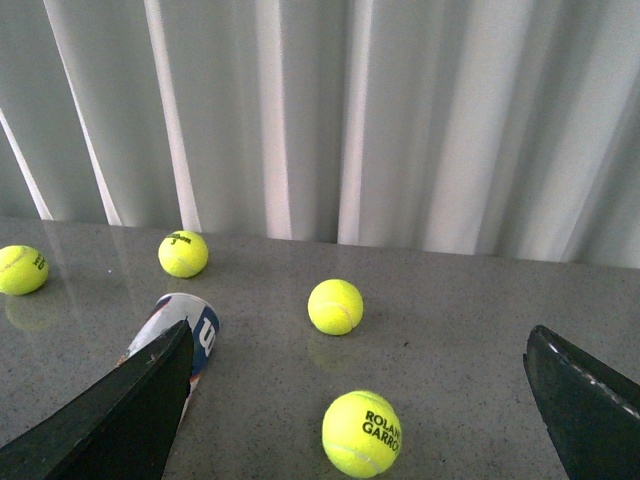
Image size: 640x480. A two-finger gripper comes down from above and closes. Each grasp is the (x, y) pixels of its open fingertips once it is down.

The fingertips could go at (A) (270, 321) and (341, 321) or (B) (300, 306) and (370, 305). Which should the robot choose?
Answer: B

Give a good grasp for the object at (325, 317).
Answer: [[301, 310], [370, 312]]

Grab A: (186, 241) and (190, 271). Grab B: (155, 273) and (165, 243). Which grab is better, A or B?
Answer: A

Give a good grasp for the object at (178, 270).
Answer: [[152, 256], [214, 249]]

